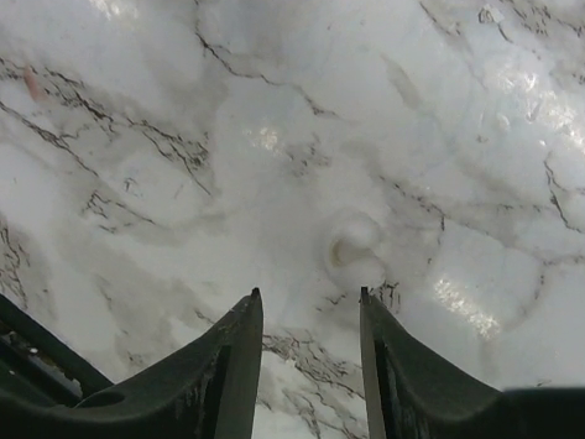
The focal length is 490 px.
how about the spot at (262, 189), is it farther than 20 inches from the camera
No
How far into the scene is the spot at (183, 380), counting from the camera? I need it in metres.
0.084 metres
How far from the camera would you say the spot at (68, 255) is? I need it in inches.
8.3 inches
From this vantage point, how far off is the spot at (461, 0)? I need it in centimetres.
14.9 centimetres
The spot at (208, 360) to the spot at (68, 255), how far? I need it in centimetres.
14.1 centimetres
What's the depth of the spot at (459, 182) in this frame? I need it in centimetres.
16.6 centimetres
